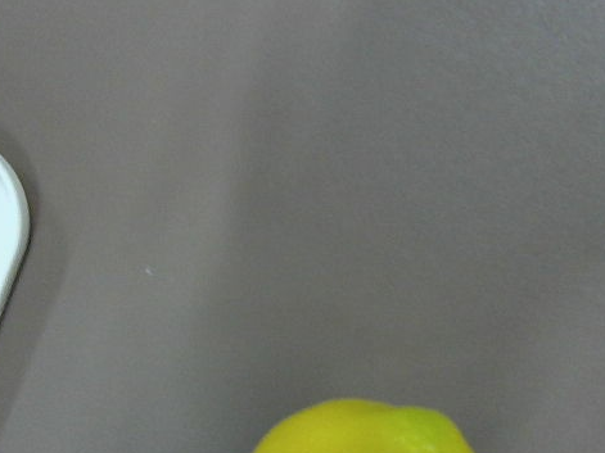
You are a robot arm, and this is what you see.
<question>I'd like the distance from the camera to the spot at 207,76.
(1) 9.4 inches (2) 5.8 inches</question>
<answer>(1) 9.4 inches</answer>
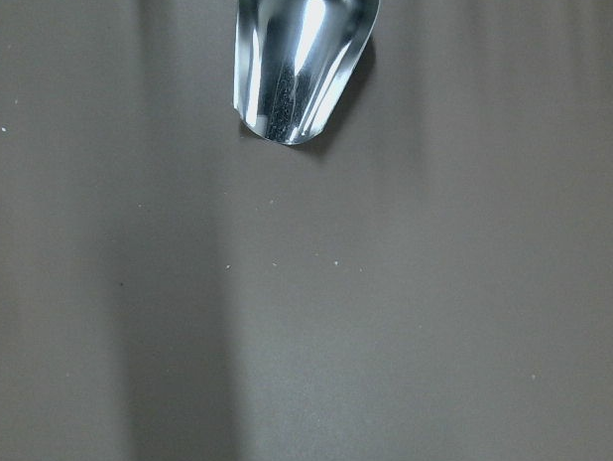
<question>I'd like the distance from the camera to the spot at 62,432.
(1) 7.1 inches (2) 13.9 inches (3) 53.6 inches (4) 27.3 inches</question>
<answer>(2) 13.9 inches</answer>
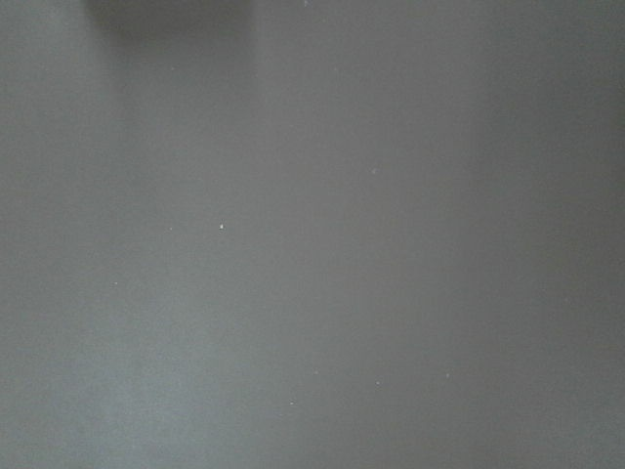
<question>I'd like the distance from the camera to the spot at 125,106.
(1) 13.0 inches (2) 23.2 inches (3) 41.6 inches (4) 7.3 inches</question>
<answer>(1) 13.0 inches</answer>
